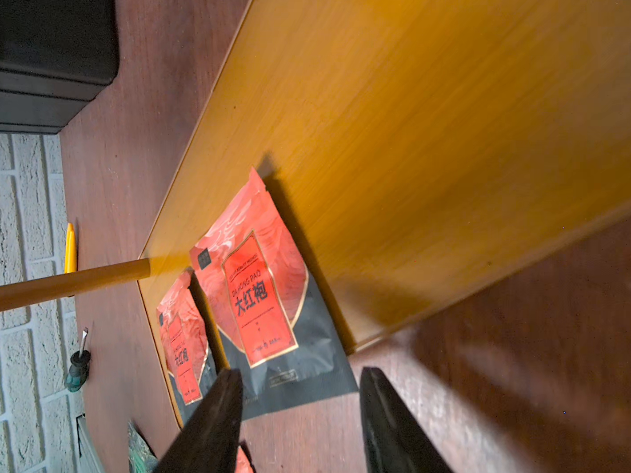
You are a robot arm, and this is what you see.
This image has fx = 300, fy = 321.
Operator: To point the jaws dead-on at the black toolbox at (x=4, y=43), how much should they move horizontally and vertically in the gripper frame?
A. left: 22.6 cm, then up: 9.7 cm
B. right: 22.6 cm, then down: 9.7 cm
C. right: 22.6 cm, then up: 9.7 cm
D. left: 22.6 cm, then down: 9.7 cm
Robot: A. left: 22.6 cm, then up: 9.7 cm
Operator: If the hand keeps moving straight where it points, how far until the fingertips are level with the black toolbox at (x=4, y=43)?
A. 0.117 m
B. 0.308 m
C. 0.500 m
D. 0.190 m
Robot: D. 0.190 m
